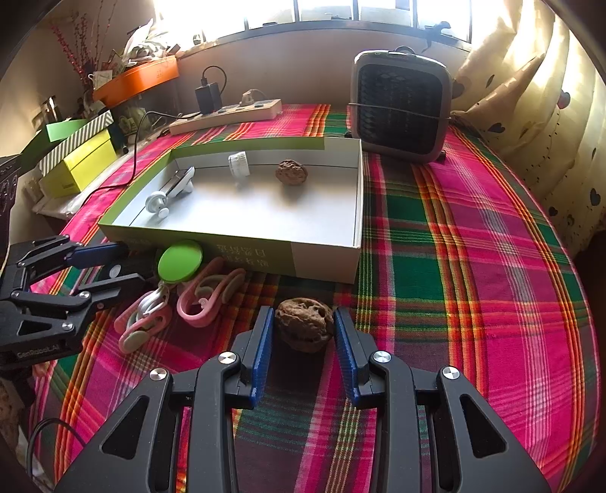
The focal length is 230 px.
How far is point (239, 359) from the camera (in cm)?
7.6
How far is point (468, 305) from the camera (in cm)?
12.5
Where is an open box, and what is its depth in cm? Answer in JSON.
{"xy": [326, 262], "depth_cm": 13.1}
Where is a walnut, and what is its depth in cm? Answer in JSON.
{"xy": [305, 324], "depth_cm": 10.6}
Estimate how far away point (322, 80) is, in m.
0.44
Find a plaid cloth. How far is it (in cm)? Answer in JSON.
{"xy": [474, 266], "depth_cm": 14.4}
